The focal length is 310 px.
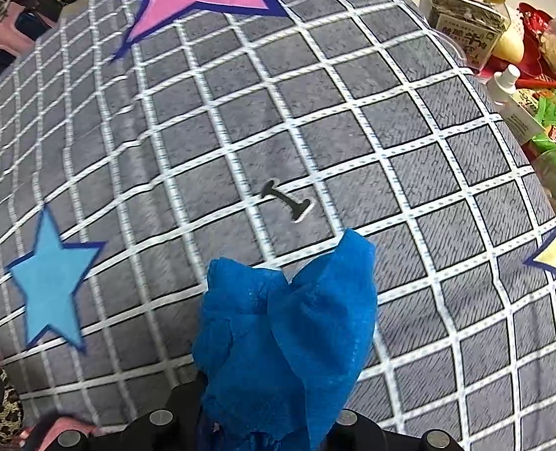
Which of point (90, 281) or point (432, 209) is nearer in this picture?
point (432, 209)

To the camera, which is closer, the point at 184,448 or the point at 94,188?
the point at 184,448

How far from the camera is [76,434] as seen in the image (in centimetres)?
5.2

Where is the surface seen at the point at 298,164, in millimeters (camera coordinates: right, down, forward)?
(12, -37, 183)

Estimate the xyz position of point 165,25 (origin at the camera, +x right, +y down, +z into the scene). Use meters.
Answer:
(-0.095, -0.190, 0.224)

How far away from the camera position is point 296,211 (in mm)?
178

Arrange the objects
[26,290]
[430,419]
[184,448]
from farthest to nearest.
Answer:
[26,290] > [430,419] > [184,448]

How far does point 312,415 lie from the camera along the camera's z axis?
0.210ft

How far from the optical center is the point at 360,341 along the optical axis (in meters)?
0.069

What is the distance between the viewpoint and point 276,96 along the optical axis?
0.633ft

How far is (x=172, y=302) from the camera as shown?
0.177 meters

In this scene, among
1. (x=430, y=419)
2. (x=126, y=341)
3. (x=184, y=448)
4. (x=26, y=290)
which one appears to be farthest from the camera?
(x=26, y=290)

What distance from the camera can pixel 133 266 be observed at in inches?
7.31

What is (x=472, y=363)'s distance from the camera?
0.474ft

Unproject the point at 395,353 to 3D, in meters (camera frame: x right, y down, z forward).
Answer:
(0.068, 0.070, 0.154)

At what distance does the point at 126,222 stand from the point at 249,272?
5.11 inches

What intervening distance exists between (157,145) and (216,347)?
160 mm

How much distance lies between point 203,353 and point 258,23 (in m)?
0.238

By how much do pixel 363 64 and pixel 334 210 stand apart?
0.359ft

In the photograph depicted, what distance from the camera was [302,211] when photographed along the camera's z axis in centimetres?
17.7

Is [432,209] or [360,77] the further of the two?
[360,77]

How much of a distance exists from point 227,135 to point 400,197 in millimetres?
113

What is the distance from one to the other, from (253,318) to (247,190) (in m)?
0.108
